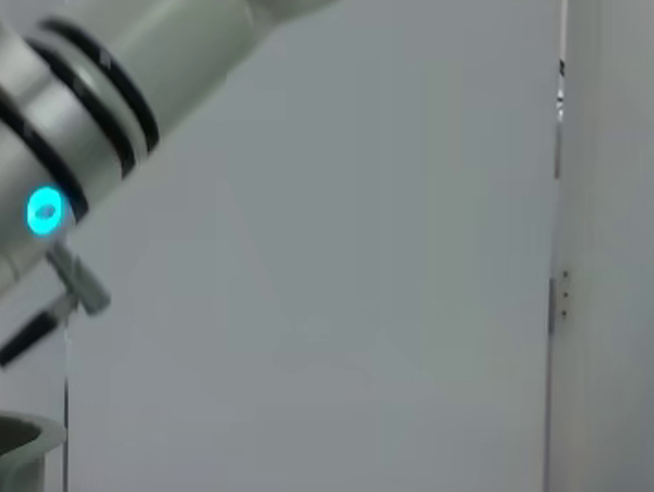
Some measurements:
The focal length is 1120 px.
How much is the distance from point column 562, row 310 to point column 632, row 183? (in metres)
~0.108 metres.
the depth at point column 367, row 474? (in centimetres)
~91.1 centimetres.
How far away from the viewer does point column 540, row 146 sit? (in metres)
~0.876 metres.
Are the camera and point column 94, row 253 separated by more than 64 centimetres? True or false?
True.
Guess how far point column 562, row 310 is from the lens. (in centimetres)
~88.9 centimetres.
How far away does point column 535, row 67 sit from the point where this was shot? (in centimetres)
~87.3 centimetres.
